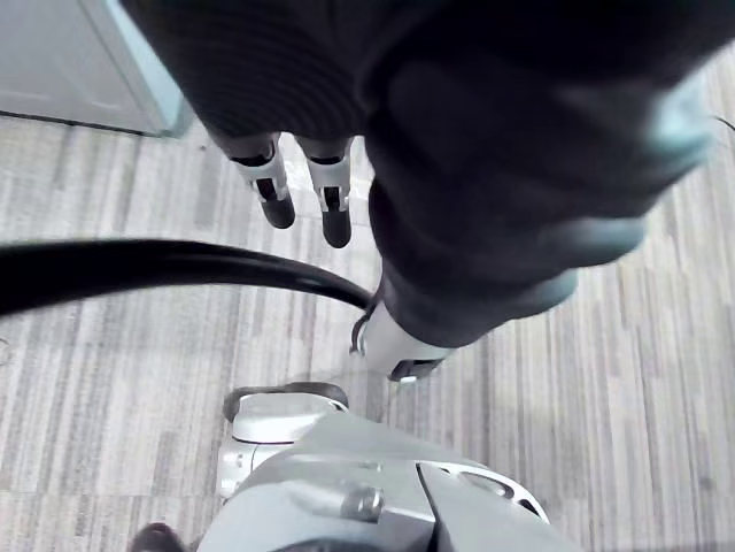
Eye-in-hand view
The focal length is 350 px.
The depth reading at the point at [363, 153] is 73 cm.
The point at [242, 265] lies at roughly 14 cm from the camera.
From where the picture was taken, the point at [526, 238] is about 6 cm away.
